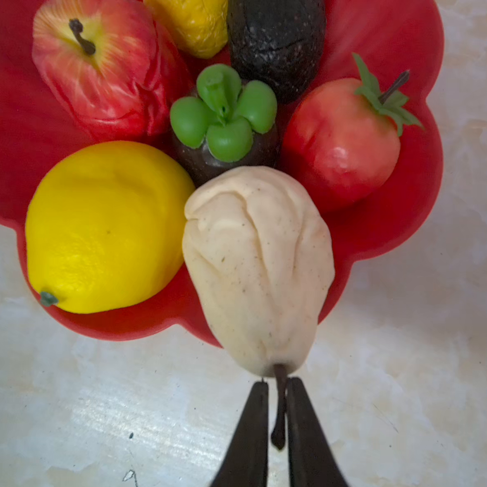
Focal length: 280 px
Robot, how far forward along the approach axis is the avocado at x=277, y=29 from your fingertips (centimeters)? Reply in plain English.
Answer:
For the fingertips to be even with the avocado at x=277, y=29, the arm must advance 10.9 cm.
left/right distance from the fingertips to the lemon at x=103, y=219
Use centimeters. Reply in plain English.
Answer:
Centering the tool tip on the lemon at x=103, y=219 calls for a sideways translation of 6.8 cm to the left.
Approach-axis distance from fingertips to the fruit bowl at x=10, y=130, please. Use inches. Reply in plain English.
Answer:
The axial distance from the jaws to the fruit bowl at x=10, y=130 is 3.7 in.
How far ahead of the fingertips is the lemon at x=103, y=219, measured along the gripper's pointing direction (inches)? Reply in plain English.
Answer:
The axial distance from the jaws to the lemon at x=103, y=219 is 1.4 in.
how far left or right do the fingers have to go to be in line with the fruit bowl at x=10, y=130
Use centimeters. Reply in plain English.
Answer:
The arm's lateral step to align the jaws with the fruit bowl at x=10, y=130 is 14.4 cm to the left.
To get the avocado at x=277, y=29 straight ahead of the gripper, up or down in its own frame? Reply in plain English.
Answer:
To aim directly at the avocado at x=277, y=29, the end effector must shift, in its own frame, up.
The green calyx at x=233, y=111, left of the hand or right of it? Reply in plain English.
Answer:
To bring the tool in line with the green calyx at x=233, y=111, nudge it left.
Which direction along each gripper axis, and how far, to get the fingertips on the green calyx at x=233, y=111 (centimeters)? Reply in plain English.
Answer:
The fingertips will meet the green calyx at x=233, y=111 after a gripper-frame move of 2.2 cm to the left, 7.9 cm up and 7.8 cm forward.
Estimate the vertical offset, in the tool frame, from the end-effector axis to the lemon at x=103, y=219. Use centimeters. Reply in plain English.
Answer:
The gripper's vertical error to the lemon at x=103, y=219, expressed in its own frame, is 4.6 cm up.
